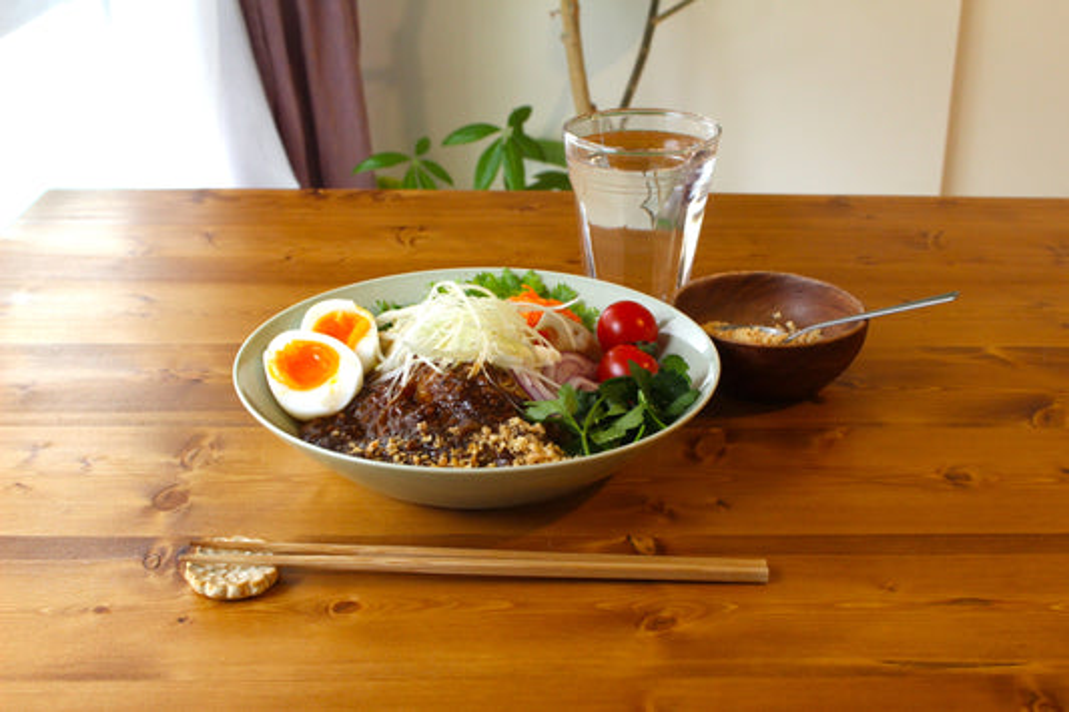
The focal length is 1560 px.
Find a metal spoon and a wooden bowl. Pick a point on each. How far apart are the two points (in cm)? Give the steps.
Metal spoon: pixel (851, 317), depth ≈ 75.9 cm
Wooden bowl: pixel (771, 311), depth ≈ 82.1 cm
Gap across the image ≈ 3.0 cm
Depth gap = 82.1 - 75.9 = 6.2 cm
Distance = sqrt(gap across the image^2 + depth gap^2) = sqrt(3.0^2 + 6.2^2) = 6.9 cm
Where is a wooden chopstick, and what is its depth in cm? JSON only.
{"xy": [482, 560], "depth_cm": 65.4}
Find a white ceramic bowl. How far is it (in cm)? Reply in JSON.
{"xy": [470, 480], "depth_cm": 65.2}
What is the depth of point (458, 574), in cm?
65.9
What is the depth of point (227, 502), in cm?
70.4
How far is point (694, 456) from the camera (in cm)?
73.8
